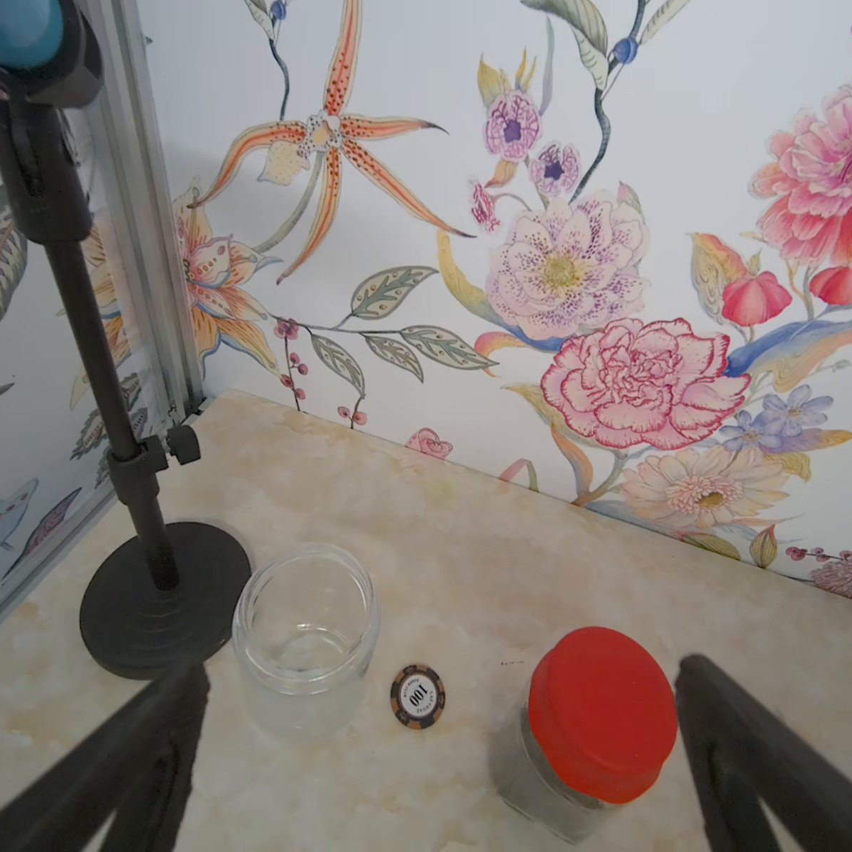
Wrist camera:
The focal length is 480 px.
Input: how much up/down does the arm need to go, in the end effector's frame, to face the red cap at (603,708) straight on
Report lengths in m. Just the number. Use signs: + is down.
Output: 0.134
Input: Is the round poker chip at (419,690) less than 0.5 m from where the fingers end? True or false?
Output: true
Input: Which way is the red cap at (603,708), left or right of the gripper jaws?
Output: right
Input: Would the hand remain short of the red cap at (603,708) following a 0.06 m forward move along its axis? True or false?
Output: true
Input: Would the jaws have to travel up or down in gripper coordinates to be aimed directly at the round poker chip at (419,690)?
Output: down
